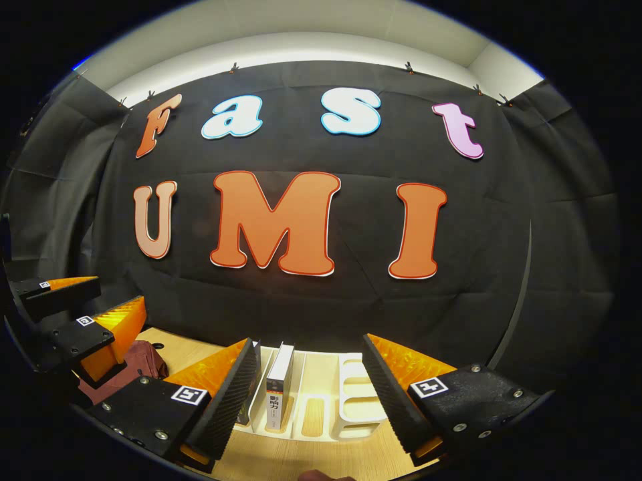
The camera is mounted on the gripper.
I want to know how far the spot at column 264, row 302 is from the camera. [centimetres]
60.4cm
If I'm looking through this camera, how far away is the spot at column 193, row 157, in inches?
21.7in
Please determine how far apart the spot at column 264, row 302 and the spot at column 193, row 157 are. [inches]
22.3in
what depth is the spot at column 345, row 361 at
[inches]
16.8in
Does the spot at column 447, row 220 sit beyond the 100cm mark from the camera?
No
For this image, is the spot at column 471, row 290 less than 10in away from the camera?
No
